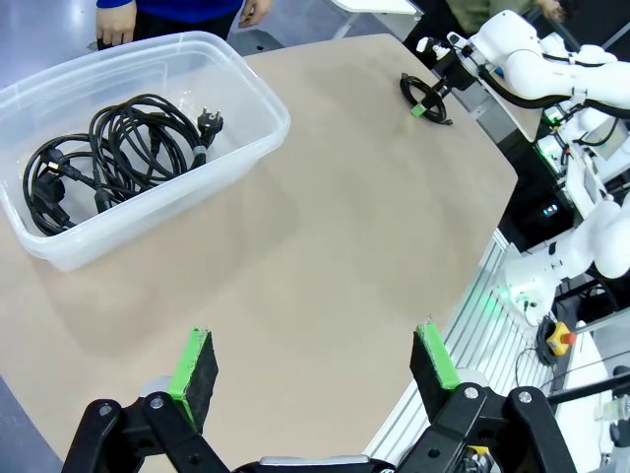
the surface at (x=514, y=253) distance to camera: 99.7 centimetres.
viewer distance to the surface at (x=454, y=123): 88.2 centimetres.
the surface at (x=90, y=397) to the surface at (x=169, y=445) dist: 30.6 centimetres.
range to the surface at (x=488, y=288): 89.4 centimetres.
